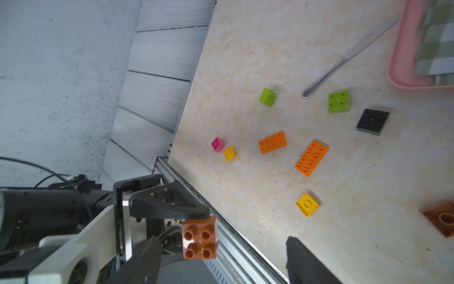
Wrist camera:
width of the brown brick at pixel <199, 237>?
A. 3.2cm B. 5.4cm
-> A
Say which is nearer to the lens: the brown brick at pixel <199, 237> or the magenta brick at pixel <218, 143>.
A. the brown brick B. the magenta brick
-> A
